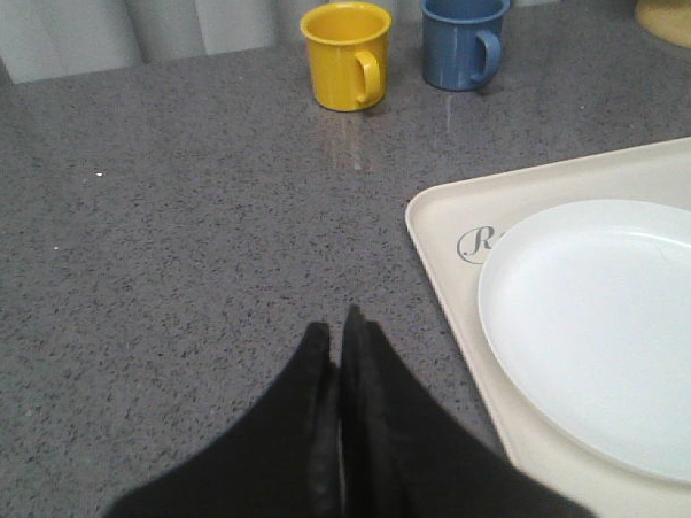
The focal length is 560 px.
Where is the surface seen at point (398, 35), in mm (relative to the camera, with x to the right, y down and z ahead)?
(58, -245, 609)

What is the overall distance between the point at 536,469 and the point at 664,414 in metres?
0.073

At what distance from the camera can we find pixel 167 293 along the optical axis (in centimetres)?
36.7

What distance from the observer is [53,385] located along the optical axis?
1.063ft

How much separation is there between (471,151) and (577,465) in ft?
0.850

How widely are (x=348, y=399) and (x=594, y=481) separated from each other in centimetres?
21.2

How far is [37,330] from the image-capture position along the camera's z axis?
0.352 metres

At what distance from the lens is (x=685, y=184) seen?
0.405m

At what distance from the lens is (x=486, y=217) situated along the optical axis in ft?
1.290

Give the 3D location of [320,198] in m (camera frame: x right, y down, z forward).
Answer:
(-0.019, -0.046, 0.425)

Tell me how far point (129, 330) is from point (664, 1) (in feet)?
2.053

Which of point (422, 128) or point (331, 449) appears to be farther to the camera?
point (422, 128)

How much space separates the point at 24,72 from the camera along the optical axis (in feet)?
1.889

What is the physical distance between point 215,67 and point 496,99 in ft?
0.944

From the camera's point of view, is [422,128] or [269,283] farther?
[422,128]

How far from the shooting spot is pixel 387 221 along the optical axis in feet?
1.318

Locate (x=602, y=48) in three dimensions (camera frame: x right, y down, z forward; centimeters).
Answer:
(25.7, -21.0, 55.9)

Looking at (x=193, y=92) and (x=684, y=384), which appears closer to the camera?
(x=684, y=384)

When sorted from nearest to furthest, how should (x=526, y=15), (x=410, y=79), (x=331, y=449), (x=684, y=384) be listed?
(x=331, y=449)
(x=684, y=384)
(x=410, y=79)
(x=526, y=15)

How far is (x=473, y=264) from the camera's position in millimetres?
365

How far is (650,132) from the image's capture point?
45.6 centimetres

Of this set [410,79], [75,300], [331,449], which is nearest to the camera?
[331,449]

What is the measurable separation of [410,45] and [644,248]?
0.340 m
